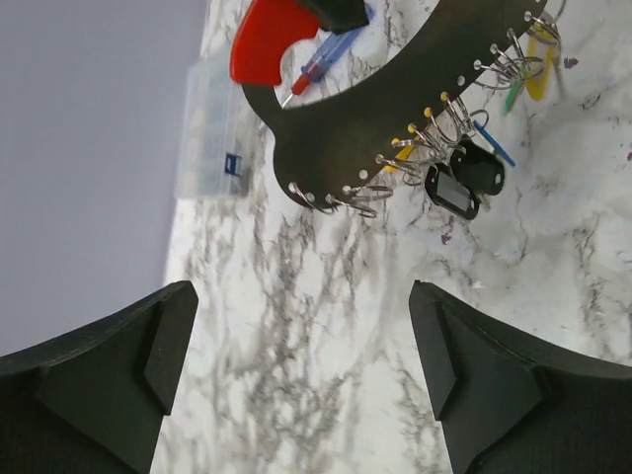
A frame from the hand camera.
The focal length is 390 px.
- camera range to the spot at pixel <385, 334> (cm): 35.8
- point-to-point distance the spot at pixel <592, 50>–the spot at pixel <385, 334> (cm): 26.8
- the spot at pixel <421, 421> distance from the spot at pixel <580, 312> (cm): 15.4
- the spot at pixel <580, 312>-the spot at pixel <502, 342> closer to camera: spot at pixel <502, 342>
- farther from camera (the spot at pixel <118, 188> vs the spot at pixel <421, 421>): spot at pixel <118, 188>
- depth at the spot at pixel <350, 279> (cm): 39.2
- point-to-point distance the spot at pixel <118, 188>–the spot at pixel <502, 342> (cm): 65.1
